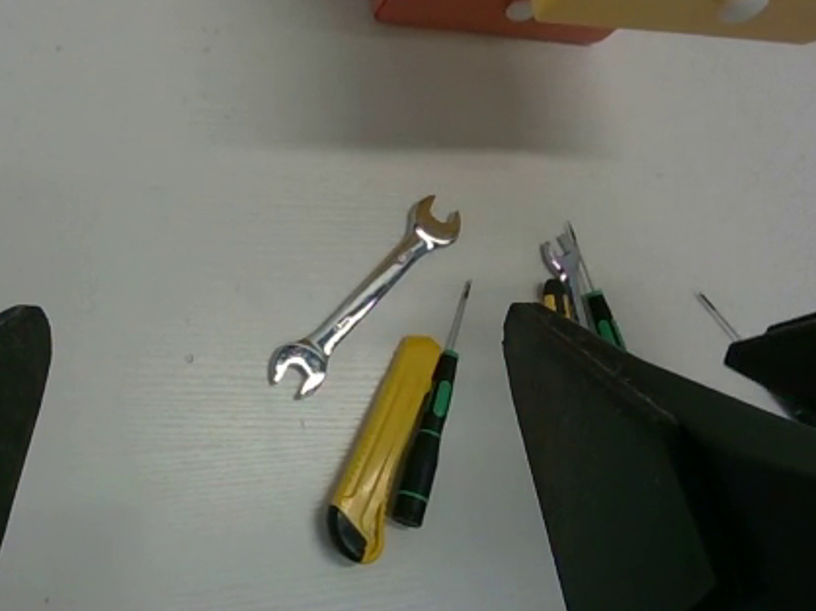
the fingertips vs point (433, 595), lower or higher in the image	Higher
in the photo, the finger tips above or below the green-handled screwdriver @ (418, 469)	Above
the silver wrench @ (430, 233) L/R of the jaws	Right
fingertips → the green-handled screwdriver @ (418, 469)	27 cm
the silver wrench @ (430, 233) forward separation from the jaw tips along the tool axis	21 cm
